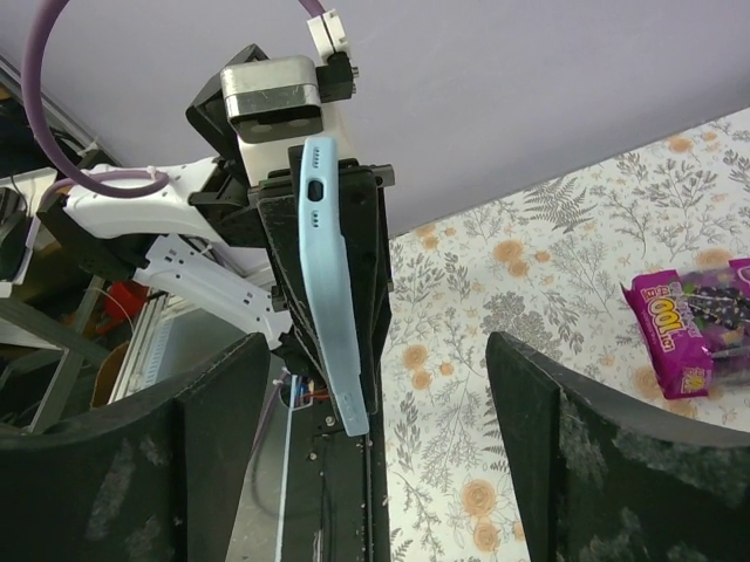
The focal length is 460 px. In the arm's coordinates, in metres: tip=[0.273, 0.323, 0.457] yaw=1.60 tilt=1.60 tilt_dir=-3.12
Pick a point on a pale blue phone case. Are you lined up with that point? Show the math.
Pale blue phone case: pixel (324, 262)
Going straight down, the gripper lands: below the image
Gap right in the image ~ -0.004 m
Gap up in the image ~ 0.013 m
Image right, in the arm's axes = (cos(yaw), sin(yaw)) = (cos(1.60), sin(1.60)) = (-0.029, 1.000)
Image up, in the arm's axes = (-sin(yaw), cos(yaw)) = (-1.000, -0.029)
Move = gap right * image right + gap up * image up = -0.004 * (-0.029, 1.000) + 0.013 * (-1.000, -0.029) = (-0.013, -0.004) m
New position = tip + move = (0.273, 0.323) + (-0.013, -0.004) = (0.260, 0.319) m
Length of the move = sqrt((-0.013)**2 + (-0.004)**2) = 0.014 m
Lined up (within 0.02 m)? 0.014 < 0.02, so yes
